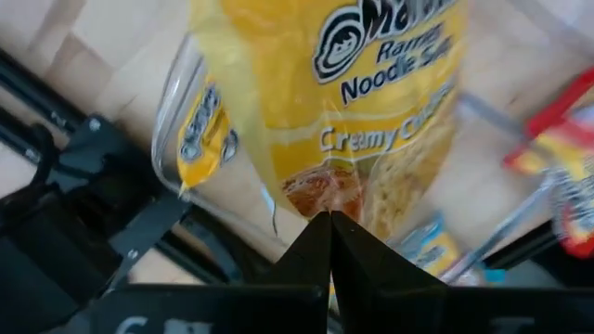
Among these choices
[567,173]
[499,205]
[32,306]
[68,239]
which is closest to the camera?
[32,306]

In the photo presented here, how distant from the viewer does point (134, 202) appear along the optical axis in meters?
0.296

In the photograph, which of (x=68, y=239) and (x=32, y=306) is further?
(x=68, y=239)

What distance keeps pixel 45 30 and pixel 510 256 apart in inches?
20.71

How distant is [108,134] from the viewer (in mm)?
279

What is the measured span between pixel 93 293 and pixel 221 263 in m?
0.142

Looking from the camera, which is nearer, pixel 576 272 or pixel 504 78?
pixel 504 78

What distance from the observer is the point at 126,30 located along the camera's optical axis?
0.861ft

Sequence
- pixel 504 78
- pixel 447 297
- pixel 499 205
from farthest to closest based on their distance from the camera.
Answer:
1. pixel 499 205
2. pixel 504 78
3. pixel 447 297

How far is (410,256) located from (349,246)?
0.259 metres

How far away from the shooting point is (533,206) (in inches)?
12.49

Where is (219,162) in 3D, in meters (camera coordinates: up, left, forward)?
(0.005, 0.053, 0.198)

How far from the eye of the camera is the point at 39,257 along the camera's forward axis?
0.176 metres

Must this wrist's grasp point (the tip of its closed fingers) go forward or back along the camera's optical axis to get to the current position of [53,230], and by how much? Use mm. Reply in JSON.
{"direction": "forward", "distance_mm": 79}

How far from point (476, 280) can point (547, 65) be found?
0.713ft

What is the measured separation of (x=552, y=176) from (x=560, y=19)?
12.9cm

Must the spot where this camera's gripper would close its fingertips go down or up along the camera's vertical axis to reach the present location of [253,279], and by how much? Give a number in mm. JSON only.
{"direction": "down", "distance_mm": 102}

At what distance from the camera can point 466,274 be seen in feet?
1.017

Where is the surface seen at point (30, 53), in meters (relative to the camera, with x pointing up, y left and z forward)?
(0.108, 0.249, 0.275)

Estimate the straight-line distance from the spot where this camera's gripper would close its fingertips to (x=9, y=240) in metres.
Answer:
0.183

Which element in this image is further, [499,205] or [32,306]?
[499,205]

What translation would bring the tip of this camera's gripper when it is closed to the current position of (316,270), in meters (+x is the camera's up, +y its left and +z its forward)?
(-0.002, 0.006, -0.046)

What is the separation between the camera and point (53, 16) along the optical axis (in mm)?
260

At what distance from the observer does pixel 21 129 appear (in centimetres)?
29.0

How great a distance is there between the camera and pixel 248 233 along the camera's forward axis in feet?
1.142

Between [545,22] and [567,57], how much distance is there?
0.127ft

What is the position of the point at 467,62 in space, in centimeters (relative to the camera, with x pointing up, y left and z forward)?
(9.4, -14.7, 26.1)
